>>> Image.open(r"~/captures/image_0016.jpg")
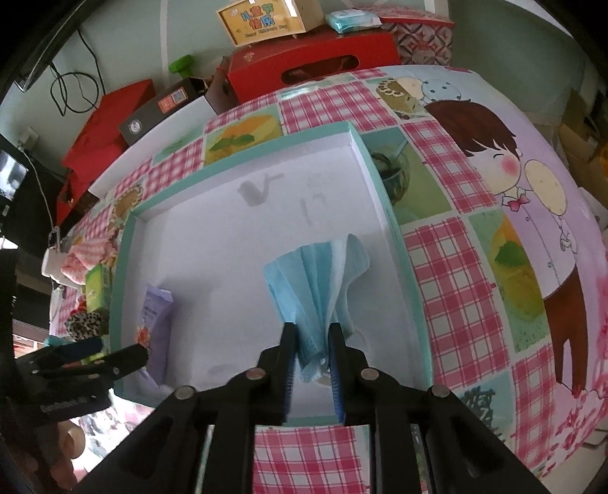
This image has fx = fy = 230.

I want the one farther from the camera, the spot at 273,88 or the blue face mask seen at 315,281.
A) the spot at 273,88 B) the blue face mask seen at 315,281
A

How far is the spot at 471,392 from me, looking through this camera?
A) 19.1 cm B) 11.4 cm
B

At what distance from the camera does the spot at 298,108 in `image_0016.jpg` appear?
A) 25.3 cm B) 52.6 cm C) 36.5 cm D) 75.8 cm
A

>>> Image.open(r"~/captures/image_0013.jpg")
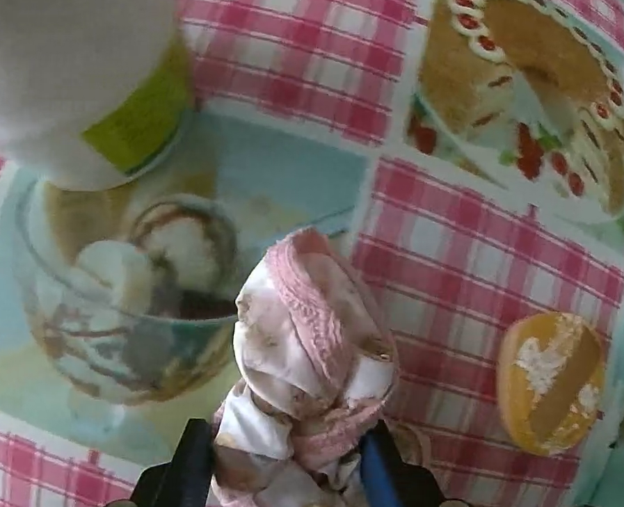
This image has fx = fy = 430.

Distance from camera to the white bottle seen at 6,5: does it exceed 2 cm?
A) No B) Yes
B

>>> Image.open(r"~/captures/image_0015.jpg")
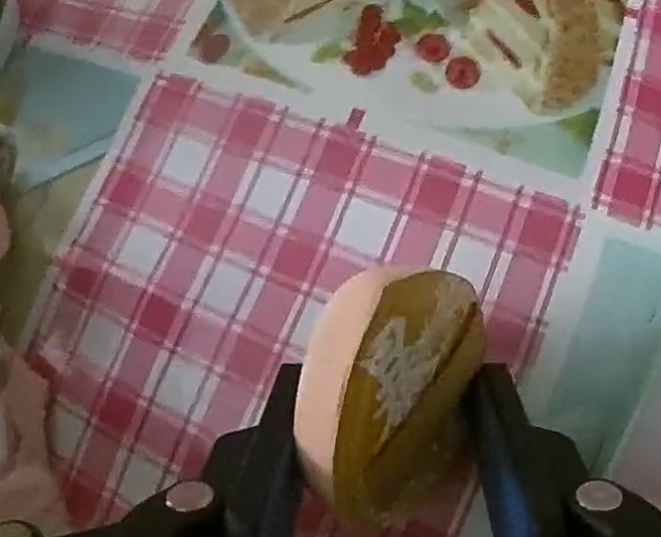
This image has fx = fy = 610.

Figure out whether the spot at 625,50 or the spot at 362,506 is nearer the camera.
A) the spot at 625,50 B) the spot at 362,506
B

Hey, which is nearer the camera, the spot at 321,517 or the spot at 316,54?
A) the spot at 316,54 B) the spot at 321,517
B

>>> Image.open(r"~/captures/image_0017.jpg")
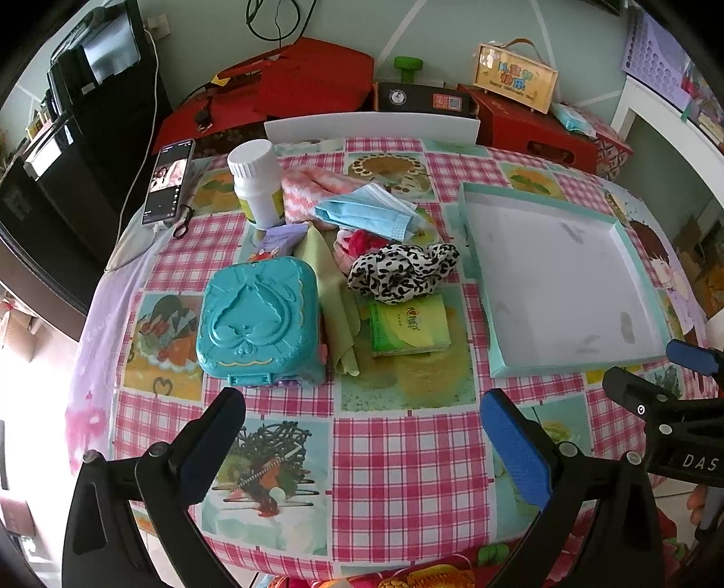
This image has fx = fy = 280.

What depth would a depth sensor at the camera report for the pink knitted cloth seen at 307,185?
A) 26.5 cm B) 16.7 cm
A

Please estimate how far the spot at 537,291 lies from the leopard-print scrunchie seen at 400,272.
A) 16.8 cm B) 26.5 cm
A

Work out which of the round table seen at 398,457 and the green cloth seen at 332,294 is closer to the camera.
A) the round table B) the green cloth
A

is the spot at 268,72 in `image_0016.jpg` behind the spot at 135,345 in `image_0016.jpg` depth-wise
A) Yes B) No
A

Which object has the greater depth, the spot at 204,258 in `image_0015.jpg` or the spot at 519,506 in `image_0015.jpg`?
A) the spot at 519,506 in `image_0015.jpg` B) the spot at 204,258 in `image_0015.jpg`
B

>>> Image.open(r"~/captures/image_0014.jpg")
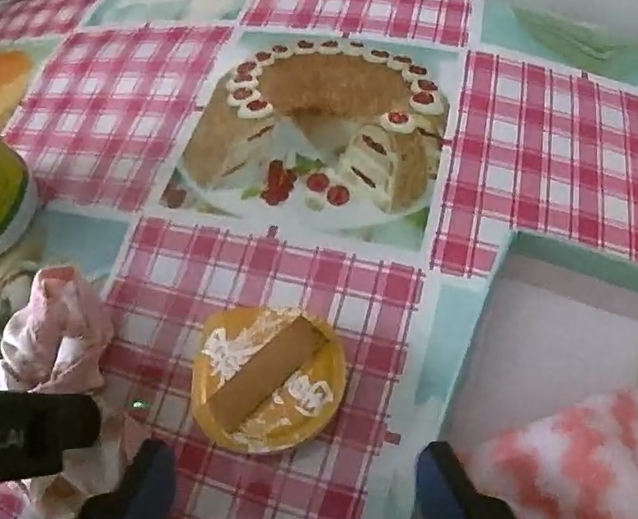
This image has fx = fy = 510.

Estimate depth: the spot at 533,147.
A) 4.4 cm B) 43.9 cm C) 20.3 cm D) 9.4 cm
C

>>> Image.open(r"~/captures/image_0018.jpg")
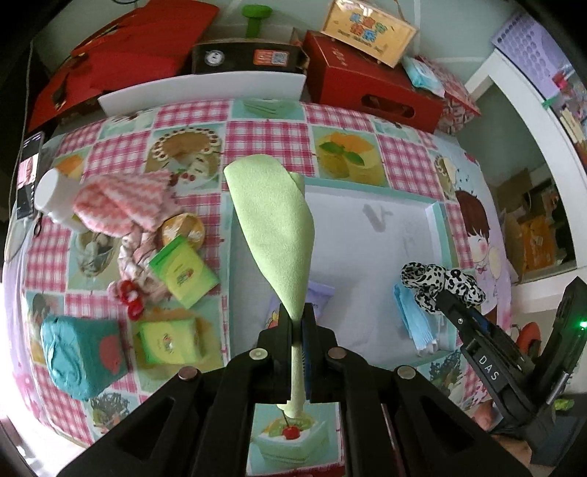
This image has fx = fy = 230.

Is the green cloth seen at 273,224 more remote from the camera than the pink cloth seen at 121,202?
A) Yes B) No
B

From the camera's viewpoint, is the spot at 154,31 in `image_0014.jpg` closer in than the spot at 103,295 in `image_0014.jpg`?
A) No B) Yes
A

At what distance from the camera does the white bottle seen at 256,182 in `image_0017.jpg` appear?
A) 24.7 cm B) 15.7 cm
A

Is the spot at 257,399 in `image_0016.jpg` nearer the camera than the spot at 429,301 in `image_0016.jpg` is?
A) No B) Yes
B

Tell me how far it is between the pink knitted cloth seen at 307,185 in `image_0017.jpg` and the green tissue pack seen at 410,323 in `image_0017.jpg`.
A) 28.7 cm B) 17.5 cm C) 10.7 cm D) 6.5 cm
B

